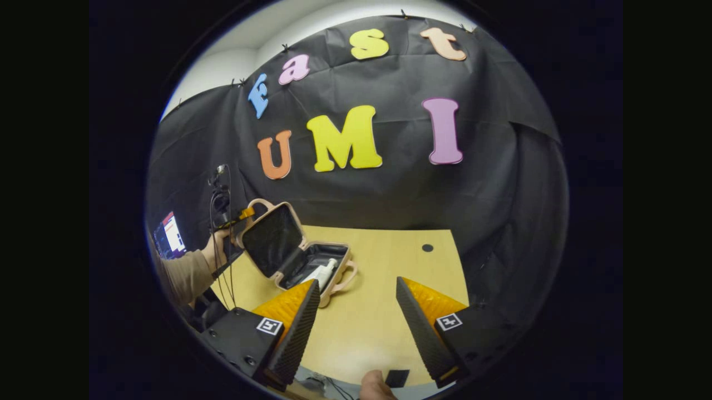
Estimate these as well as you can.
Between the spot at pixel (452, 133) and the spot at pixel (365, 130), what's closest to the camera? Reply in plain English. The spot at pixel (452, 133) is nearer.
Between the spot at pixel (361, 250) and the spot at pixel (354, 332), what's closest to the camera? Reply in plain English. The spot at pixel (354, 332) is nearer.
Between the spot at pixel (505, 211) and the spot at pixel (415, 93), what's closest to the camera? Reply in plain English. The spot at pixel (415, 93) is nearer.
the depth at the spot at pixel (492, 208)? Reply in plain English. Estimated at 711 mm.
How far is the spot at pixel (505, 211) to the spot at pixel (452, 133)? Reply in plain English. It comes to 524 mm.
